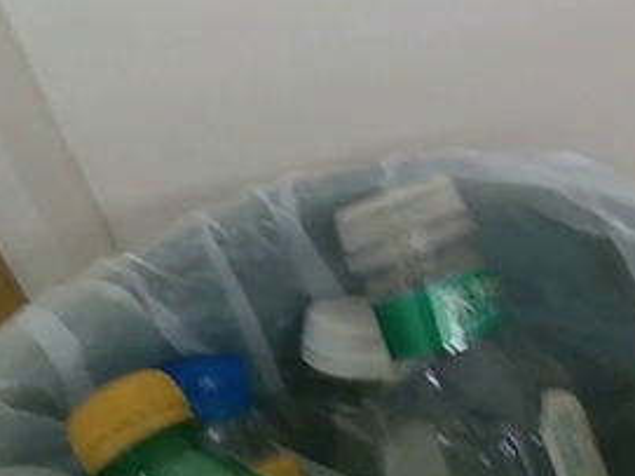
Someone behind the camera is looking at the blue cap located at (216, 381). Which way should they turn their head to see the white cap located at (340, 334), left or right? right
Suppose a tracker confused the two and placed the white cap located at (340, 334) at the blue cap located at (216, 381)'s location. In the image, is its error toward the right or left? left
